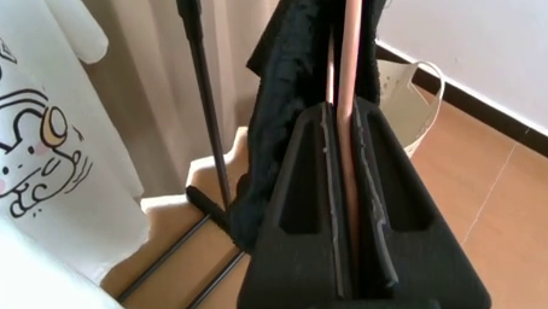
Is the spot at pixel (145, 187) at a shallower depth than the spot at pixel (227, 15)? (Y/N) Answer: N
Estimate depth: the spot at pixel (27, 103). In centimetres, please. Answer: approximately 48.8 cm
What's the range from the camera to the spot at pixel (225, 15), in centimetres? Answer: approximately 99.1 cm
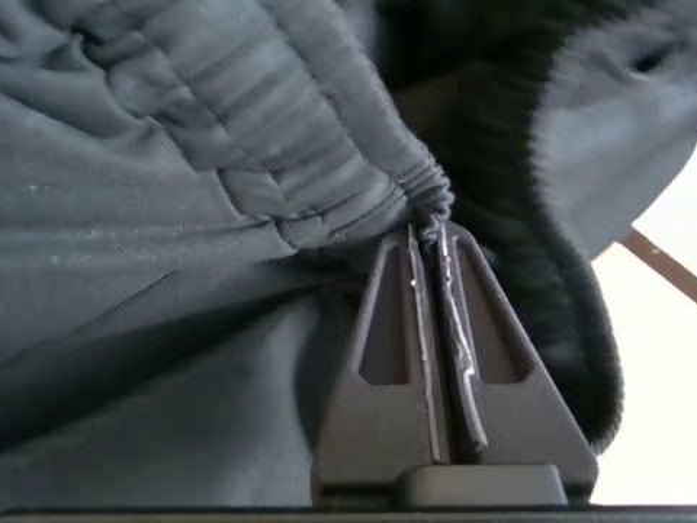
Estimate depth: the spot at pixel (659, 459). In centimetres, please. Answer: approximately 109.8 cm
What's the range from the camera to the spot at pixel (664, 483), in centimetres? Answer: approximately 107.4 cm
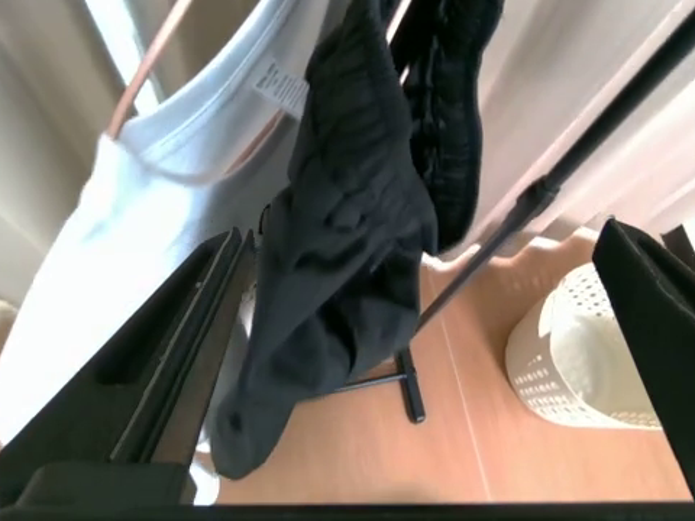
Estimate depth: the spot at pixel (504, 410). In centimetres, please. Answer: approximately 120.7 cm
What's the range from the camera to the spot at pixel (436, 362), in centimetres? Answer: approximately 124.4 cm
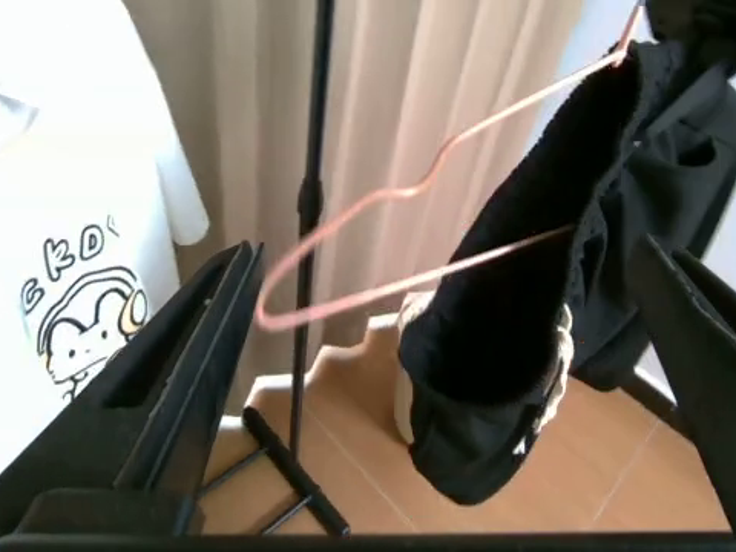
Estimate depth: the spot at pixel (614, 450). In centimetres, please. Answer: approximately 135.5 cm
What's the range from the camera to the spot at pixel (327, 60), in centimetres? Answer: approximately 53.3 cm
